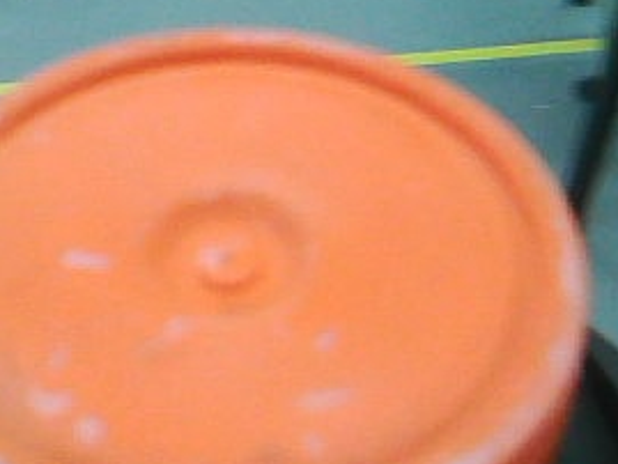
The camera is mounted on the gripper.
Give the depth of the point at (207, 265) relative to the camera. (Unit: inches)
Approximately 3.1 inches
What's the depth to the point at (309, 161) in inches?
Approximately 3.3 inches
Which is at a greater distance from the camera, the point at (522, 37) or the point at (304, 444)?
The point at (522, 37)
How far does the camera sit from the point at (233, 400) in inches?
Approximately 2.9 inches
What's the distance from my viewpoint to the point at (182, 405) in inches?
Approximately 2.8 inches
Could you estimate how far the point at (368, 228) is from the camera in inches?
Approximately 3.2 inches
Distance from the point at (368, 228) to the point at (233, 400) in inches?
Approximately 0.6 inches
